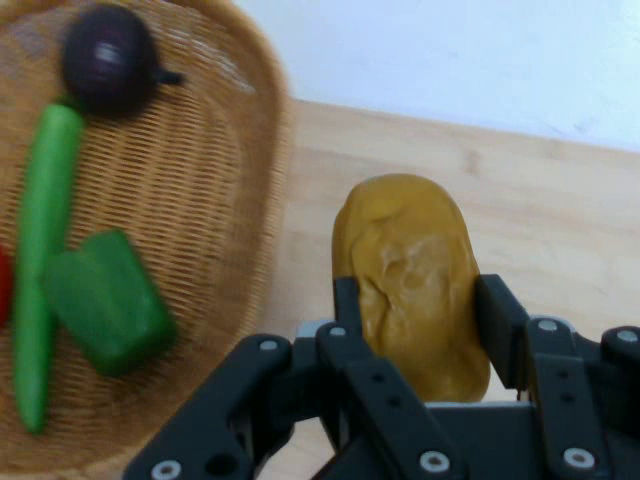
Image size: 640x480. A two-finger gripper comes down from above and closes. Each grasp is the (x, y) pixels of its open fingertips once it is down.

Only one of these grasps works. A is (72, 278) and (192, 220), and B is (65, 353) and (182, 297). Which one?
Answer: B

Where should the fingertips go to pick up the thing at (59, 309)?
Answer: [[59, 343], [171, 273]]

